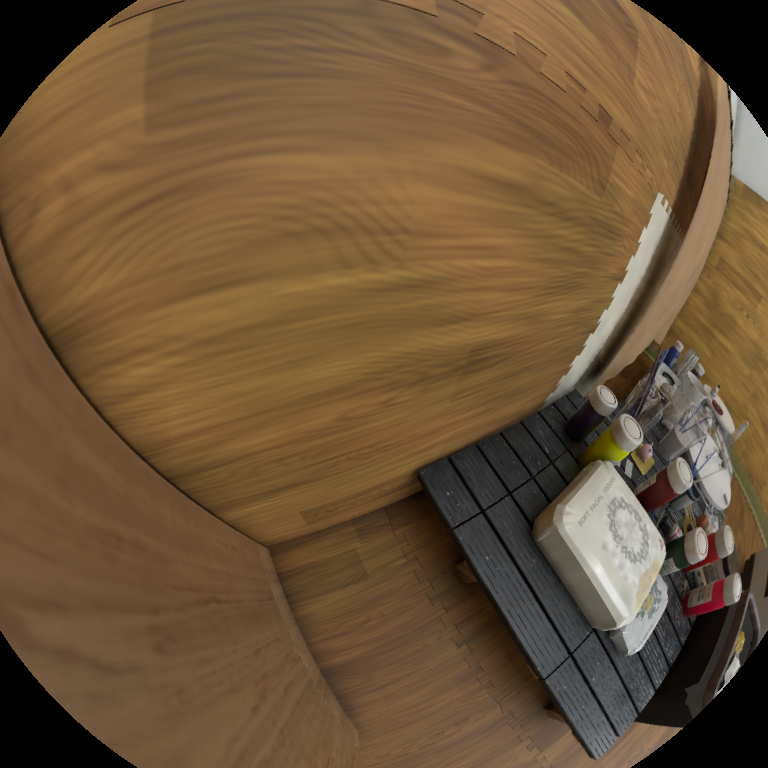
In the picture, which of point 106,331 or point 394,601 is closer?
point 106,331

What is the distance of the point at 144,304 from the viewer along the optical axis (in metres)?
0.085

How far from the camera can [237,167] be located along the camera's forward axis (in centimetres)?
6.9

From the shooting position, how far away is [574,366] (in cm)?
42.9

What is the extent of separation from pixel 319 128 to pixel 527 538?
46.6 cm

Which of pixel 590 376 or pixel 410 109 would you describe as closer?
pixel 410 109

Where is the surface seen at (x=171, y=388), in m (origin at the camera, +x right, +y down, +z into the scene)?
(-0.118, 0.002, 0.121)

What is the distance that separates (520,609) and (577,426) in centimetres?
33.1

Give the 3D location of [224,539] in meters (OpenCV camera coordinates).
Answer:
(-0.176, 0.172, 0.234)

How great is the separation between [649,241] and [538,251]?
1.082 ft

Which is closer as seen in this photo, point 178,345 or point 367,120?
point 367,120

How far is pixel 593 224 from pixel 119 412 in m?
0.392

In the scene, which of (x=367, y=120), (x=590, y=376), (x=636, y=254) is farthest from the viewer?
(x=590, y=376)

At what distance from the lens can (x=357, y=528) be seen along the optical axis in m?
0.451

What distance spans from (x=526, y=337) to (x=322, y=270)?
0.223 metres

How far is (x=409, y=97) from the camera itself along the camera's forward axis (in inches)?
2.73

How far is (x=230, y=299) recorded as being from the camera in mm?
108

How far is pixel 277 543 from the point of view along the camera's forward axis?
40.9 centimetres

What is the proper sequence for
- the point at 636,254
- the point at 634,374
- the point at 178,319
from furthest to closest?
the point at 634,374, the point at 636,254, the point at 178,319

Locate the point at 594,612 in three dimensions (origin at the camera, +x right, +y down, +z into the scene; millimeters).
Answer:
(291, 315, 203)

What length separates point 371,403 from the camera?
21.7cm

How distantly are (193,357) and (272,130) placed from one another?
111 millimetres

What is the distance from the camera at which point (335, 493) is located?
328 millimetres
